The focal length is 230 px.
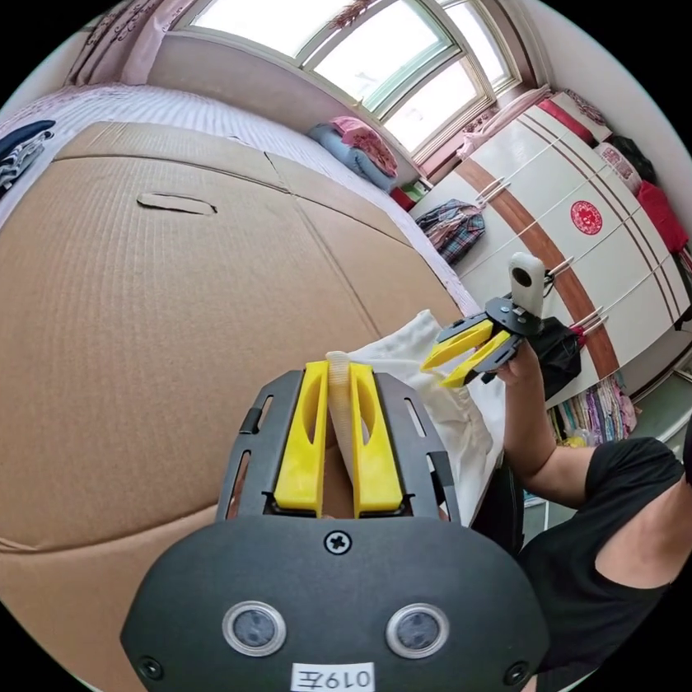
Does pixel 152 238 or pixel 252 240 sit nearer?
pixel 152 238

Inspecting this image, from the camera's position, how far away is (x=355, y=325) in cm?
37.8

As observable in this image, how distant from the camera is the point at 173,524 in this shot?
9.9cm

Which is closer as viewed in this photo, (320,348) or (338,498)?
(338,498)

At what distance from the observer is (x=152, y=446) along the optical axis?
0.12 m

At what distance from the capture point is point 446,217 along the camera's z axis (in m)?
2.32

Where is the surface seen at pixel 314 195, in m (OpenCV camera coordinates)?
(-0.089, -0.456, 0.619)

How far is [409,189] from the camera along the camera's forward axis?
279.2cm

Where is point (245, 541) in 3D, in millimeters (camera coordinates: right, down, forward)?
(-24, 48, 41)

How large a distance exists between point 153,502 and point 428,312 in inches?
24.46

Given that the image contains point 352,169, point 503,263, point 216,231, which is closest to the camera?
point 216,231

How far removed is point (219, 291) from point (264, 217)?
0.23 m

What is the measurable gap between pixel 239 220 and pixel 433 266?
1.23 meters

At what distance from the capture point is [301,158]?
0.94 m

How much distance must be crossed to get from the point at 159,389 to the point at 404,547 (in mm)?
192

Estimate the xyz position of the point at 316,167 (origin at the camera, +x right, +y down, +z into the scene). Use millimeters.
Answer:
(-132, -904, 976)

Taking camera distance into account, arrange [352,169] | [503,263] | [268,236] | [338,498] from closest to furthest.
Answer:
[338,498], [268,236], [352,169], [503,263]

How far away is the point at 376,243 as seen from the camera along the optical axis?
28.59 inches

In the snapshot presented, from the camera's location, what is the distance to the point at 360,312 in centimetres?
41.2

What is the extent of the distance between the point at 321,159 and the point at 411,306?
126.0cm

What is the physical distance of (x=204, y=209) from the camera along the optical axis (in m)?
0.29

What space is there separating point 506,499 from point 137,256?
3.401ft

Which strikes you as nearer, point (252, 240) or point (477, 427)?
point (252, 240)
